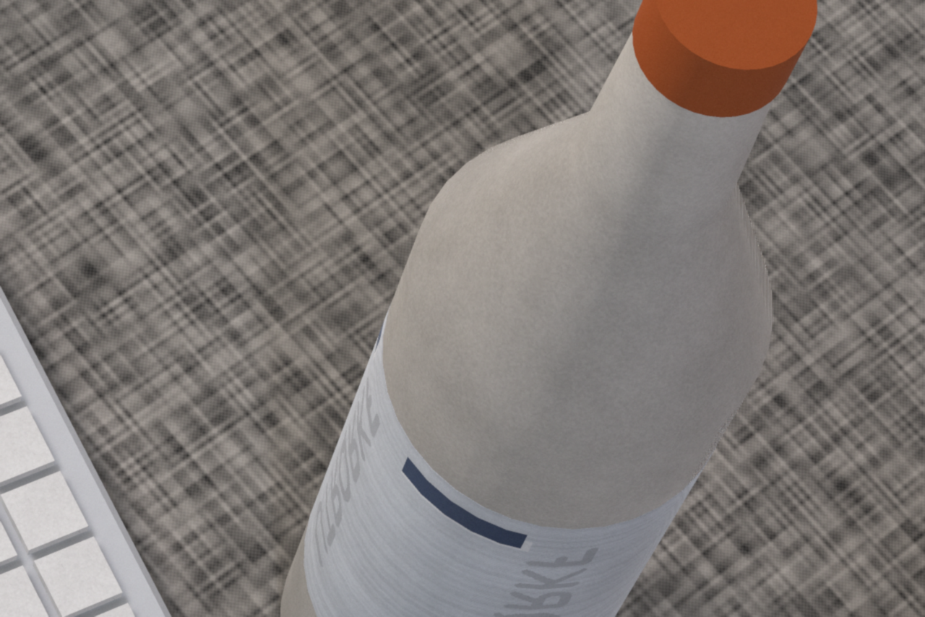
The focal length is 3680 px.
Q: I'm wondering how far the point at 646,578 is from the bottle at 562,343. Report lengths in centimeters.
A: 22.4 centimetres.
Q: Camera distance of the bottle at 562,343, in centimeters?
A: 72.2 centimetres.
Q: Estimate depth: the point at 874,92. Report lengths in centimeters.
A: 101.6 centimetres.
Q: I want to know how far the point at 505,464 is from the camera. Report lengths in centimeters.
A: 75.0 centimetres.
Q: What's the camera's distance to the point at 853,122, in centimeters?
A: 101.0 centimetres.
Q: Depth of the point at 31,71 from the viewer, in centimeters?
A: 96.8 centimetres.
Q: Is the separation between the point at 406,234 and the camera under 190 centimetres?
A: Yes.
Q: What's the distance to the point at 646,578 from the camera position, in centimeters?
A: 93.6 centimetres.
